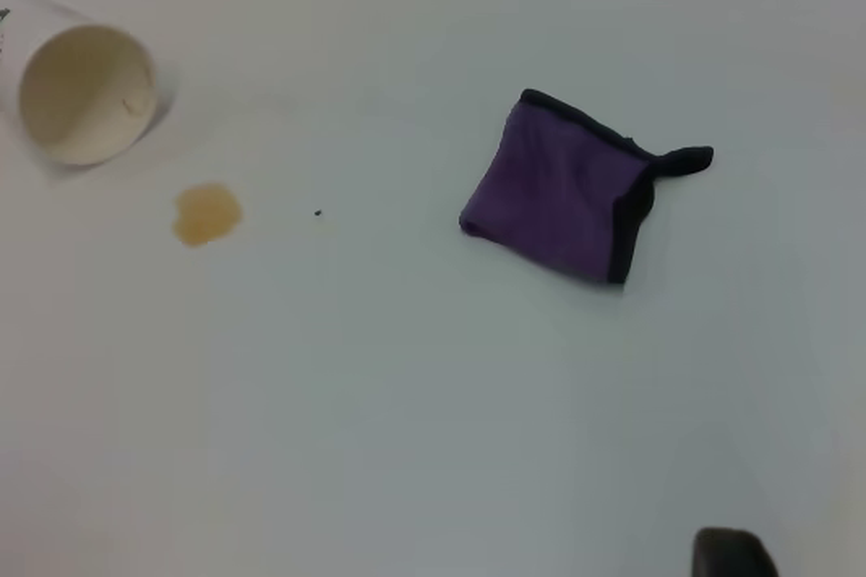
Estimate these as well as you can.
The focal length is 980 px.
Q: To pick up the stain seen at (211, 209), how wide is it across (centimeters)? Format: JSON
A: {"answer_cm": 3.9}
